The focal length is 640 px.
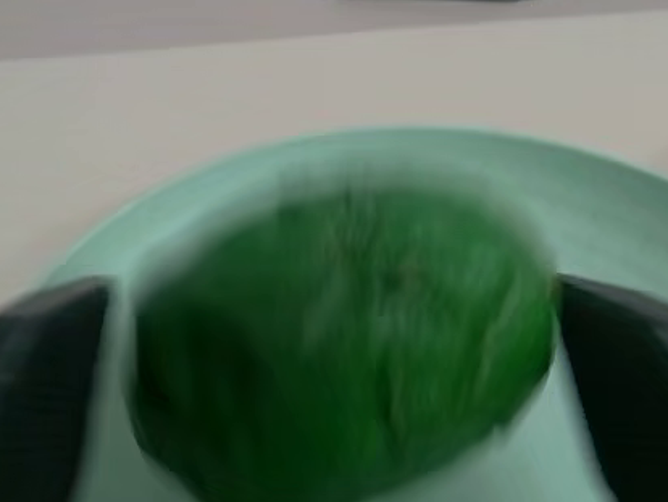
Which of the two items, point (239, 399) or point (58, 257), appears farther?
point (58, 257)

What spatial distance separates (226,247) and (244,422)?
2.3 centimetres

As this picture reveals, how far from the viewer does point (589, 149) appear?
20.1 centimetres

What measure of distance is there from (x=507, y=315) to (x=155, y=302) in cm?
4.7

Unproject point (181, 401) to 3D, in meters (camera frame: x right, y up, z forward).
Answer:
(-0.020, -0.020, 0.082)

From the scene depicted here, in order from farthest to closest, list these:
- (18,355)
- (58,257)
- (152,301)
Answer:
(58,257)
(152,301)
(18,355)

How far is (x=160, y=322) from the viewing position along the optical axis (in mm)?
85

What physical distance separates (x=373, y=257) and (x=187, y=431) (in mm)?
33

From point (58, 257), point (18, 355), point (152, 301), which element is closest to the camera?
point (18, 355)

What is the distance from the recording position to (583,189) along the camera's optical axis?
0.191 meters

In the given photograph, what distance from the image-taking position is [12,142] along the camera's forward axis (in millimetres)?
239

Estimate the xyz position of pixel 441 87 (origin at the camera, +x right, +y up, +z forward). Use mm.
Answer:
(44, 67, 265)

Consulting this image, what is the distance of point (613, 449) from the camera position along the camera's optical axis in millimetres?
84

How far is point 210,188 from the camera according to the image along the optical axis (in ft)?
0.612

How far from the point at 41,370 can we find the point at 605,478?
74 mm

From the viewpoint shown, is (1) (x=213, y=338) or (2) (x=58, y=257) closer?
(1) (x=213, y=338)

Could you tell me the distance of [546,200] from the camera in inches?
7.57

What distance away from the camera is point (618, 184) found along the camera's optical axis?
187 millimetres

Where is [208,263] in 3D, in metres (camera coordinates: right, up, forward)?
(-0.017, -0.002, 0.085)

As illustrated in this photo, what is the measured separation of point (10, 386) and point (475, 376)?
0.178ft

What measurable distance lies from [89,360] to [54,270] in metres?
0.083

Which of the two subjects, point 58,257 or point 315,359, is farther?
point 58,257

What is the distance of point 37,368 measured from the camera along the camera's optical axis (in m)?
0.069
